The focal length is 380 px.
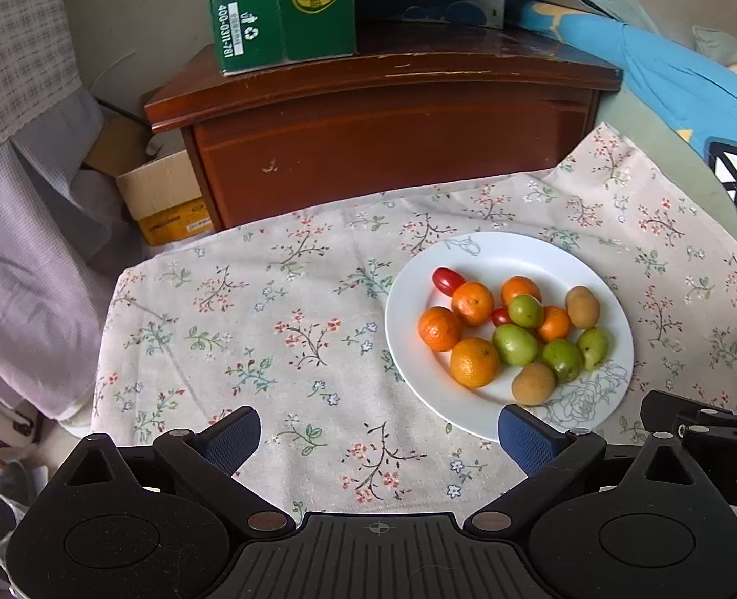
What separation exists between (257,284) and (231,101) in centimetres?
16.5

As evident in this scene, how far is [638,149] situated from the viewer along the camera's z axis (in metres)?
0.33

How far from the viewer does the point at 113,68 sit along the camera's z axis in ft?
1.64

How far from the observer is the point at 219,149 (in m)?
0.31

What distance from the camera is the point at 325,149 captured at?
1.128 ft

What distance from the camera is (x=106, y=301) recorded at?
44.6 centimetres

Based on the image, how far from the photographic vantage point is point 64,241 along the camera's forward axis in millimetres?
362

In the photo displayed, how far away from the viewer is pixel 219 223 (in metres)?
0.38

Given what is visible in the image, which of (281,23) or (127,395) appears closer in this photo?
(281,23)

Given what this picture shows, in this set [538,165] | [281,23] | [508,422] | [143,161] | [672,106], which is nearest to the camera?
[508,422]

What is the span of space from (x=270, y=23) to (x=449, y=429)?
0.33 metres

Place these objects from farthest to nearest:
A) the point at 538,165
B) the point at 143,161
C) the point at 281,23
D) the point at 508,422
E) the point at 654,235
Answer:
the point at 143,161 > the point at 538,165 > the point at 654,235 > the point at 281,23 > the point at 508,422

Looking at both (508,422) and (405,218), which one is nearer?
(508,422)

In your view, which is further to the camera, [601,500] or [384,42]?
[384,42]

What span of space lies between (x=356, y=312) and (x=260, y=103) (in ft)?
0.64

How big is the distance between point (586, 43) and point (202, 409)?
0.58 metres

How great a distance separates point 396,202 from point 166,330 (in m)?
0.26

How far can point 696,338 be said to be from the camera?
264mm

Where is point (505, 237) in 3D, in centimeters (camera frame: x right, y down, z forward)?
(12.8, -5.9, 34.1)

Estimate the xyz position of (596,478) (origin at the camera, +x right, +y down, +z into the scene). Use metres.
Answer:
(0.058, 0.045, 0.077)

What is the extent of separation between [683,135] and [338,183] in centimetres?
36.5

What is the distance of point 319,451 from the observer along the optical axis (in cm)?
23.6

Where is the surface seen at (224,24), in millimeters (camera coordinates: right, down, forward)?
(-115, -219, 229)
